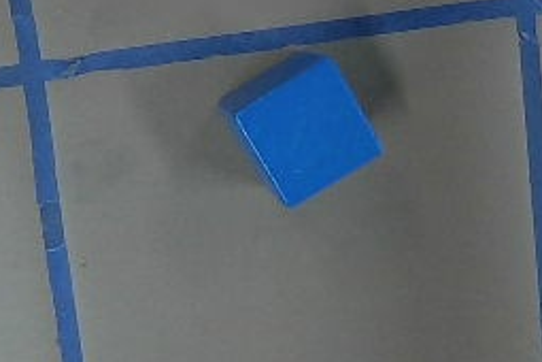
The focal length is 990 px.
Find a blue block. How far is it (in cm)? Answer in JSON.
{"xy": [298, 116], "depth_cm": 42.0}
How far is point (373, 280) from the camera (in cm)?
48.2
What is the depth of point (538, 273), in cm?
48.8
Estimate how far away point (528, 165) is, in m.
0.482
